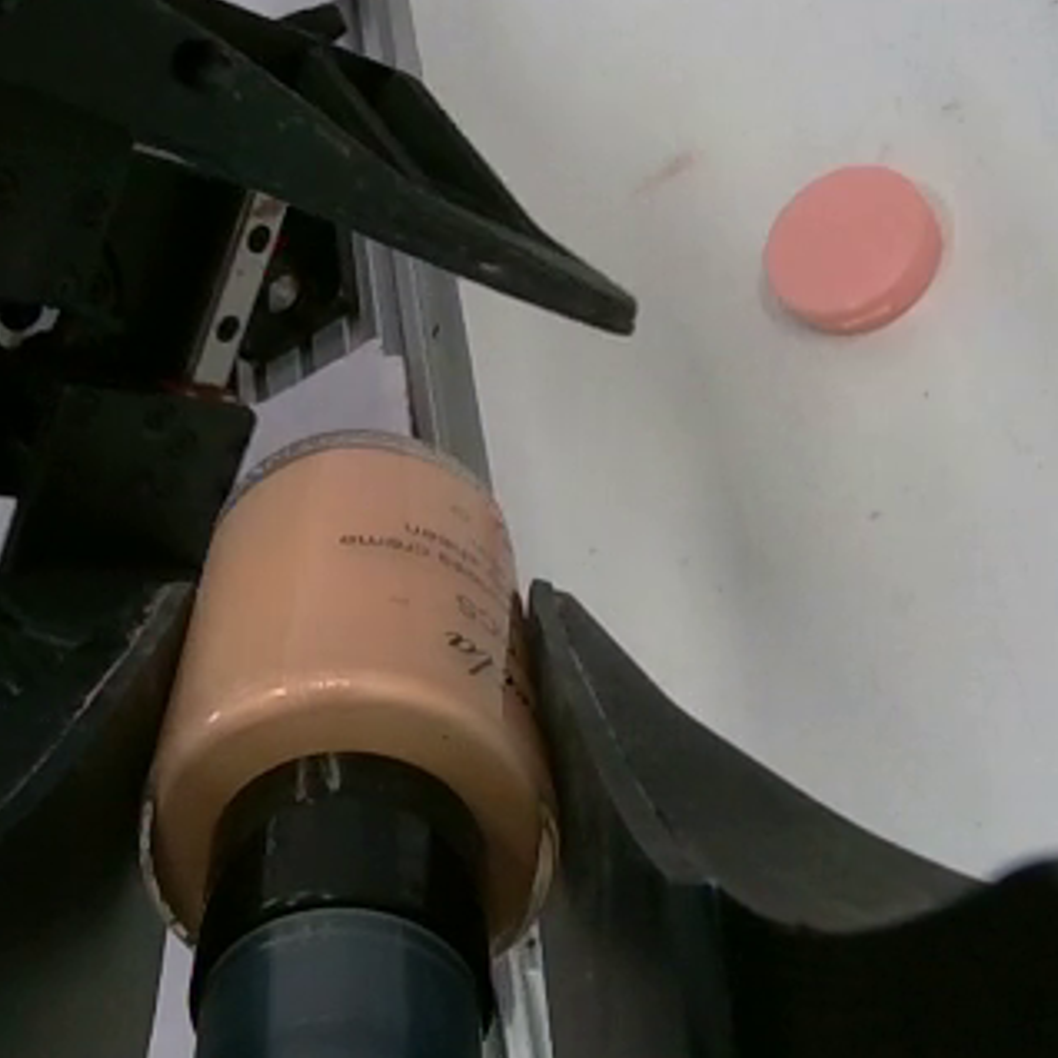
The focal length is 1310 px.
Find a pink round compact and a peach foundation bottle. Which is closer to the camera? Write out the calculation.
Pink round compact: pixel (853, 247), depth: about 42.2 cm
Peach foundation bottle: pixel (347, 623), depth: about 11.1 cm
Compare the depths: 11.1 < 42.2
Closer: peach foundation bottle
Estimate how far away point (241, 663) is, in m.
0.109
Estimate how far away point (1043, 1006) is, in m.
0.032
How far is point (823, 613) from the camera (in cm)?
39.9
